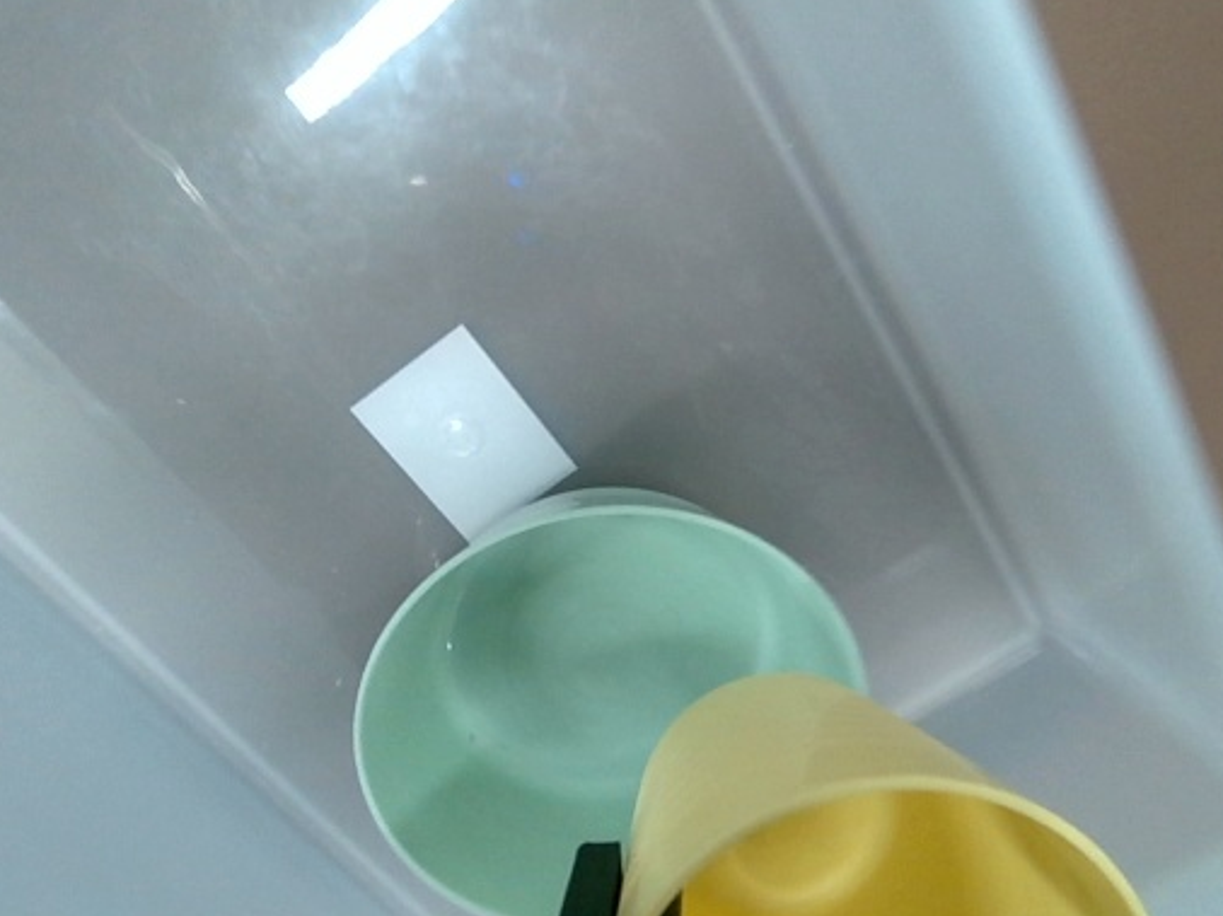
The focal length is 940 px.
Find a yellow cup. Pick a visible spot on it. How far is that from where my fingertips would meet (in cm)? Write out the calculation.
Where the fingertips would meet: at (627, 898), depth ≈ 16.4 cm
Yellow cup: at (827, 837), depth ≈ 20.1 cm
Forward = object depth - fingertip depth = 20.1 - 16.4 = 3.7 cm
Right of the fingertips ≈ 4.1 cm
Down from the fingertips ≈ 0.1 cm
Total distance = sqrt(forward^2 + right^2 + down^2) = sqrt(3.7^2 + 4.1^2 + 0.1^2) = 5.5 cm
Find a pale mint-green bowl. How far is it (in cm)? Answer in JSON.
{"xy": [525, 680], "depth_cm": 26.5}
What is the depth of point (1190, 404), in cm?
26.2
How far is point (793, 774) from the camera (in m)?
0.13
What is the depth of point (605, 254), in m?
0.22
